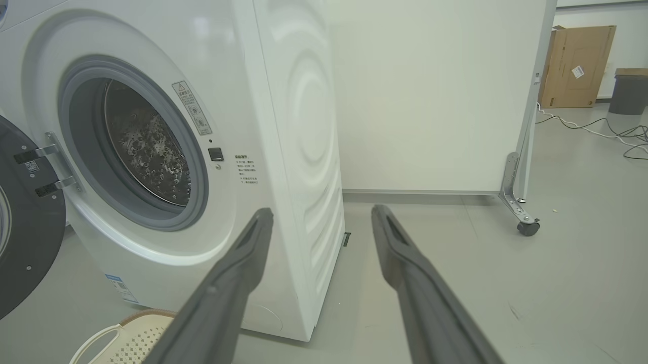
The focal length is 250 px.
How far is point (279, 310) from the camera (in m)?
0.52
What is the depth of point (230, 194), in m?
0.43
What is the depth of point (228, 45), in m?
0.30
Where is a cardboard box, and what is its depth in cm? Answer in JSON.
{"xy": [579, 44], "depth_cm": 169.3}
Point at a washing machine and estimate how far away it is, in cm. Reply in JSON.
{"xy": [167, 94], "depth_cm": 37.6}
